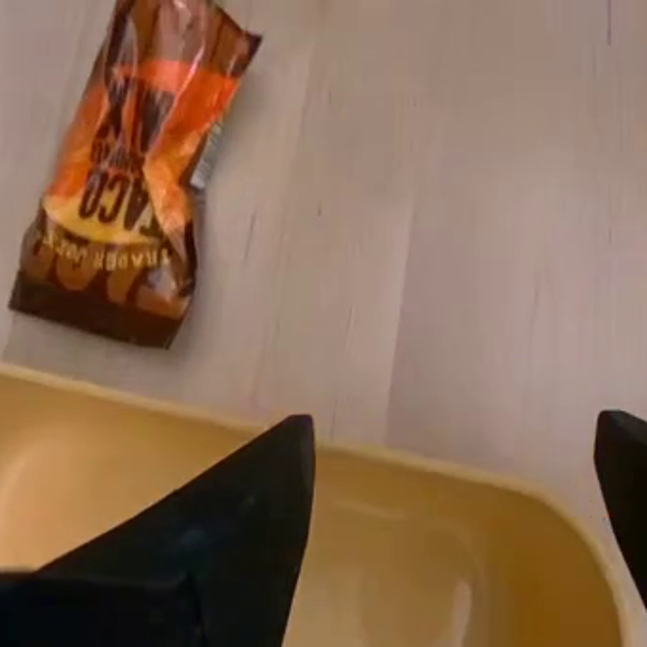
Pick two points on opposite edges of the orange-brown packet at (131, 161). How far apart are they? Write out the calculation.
Physical size ≈ 5.1 cm
Edge pixels: (63, 143), (203, 181)
Size in the image = √((203 − 63)² + (181 − 143)²) = 145 px
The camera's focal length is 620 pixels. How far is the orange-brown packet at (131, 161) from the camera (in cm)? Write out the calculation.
Distance = focal length × physical size / size in the image = 620 × 5.1 / 145 = 21.8 cm
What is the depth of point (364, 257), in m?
0.226
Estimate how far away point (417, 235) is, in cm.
22.7
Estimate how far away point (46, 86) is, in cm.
24.3
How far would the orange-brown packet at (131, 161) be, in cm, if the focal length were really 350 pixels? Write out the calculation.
Distance = focal length × physical size / size in the image = 350 × 5.1 / 145 = 12.3 cm
